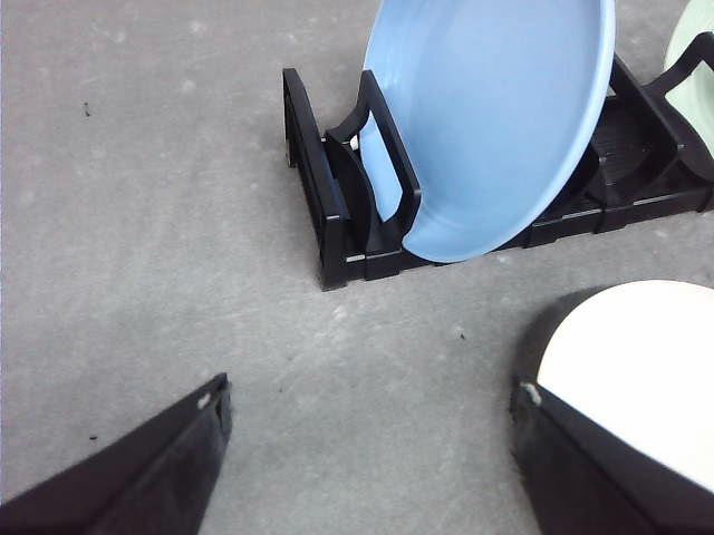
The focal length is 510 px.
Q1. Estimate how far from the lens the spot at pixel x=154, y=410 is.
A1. 28.7 cm.

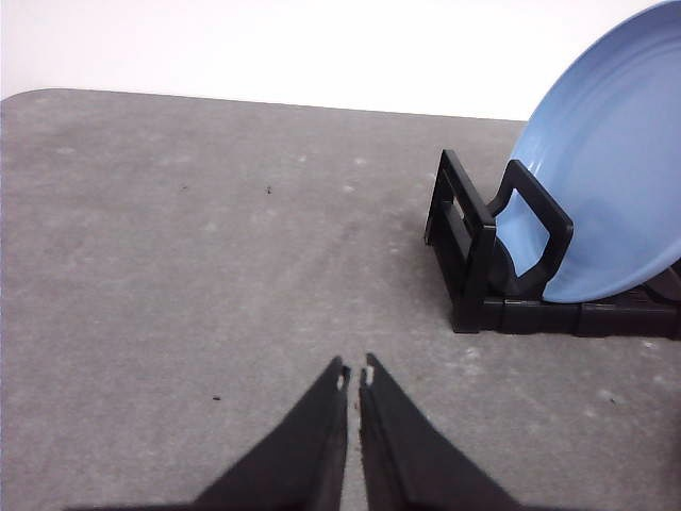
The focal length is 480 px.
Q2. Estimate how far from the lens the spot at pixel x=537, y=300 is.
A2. 31.5 cm.

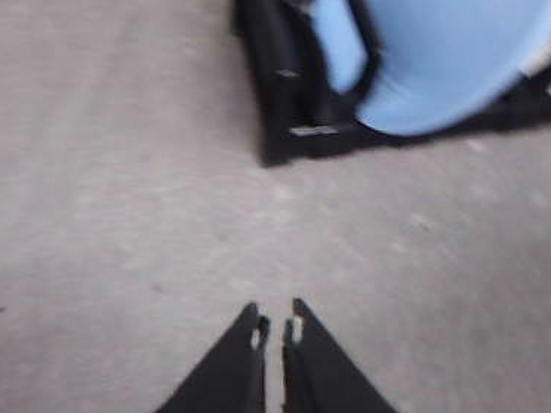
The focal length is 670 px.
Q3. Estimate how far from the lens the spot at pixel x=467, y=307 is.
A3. 35.2 cm.

